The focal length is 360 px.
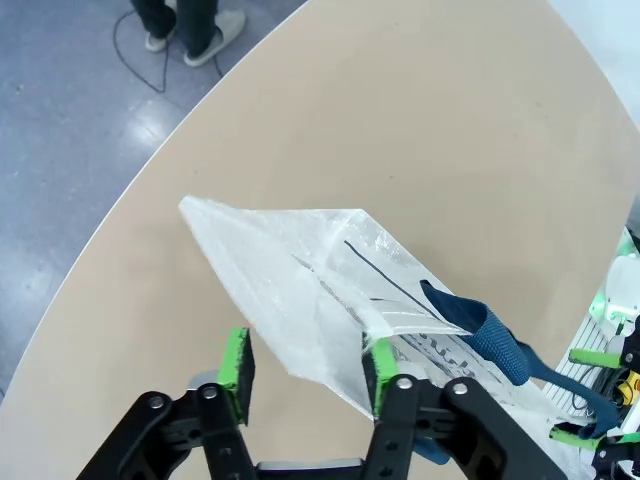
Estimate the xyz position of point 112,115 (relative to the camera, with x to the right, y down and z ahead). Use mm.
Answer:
(-766, -479, 1132)

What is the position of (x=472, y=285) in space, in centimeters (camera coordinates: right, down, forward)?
(18.4, 4.9, 41.0)

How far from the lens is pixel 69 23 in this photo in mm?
1066

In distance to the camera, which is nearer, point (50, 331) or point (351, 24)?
point (50, 331)

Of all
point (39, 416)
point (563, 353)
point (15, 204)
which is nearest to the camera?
point (39, 416)

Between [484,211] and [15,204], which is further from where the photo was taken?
[15,204]

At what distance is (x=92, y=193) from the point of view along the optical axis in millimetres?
1132

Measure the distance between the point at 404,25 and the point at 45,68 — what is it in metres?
1.488

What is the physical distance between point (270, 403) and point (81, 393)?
223mm

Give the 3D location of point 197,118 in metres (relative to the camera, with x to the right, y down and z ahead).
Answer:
(-0.124, -0.129, 0.341)

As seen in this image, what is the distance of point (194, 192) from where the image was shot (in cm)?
34.5

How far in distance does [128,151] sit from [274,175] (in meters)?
1.051

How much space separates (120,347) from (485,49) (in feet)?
1.898

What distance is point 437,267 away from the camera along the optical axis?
1.309ft

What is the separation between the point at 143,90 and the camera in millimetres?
1149

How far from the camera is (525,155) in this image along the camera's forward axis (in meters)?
0.421

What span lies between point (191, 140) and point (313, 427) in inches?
13.38

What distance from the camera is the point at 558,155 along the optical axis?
17.09 inches

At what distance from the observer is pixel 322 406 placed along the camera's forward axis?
38.1 centimetres

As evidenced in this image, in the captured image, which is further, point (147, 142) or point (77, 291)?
point (147, 142)

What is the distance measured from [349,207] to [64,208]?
1.231 meters

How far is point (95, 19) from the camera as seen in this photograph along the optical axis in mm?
1089

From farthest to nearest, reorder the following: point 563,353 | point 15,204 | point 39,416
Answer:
point 15,204, point 563,353, point 39,416
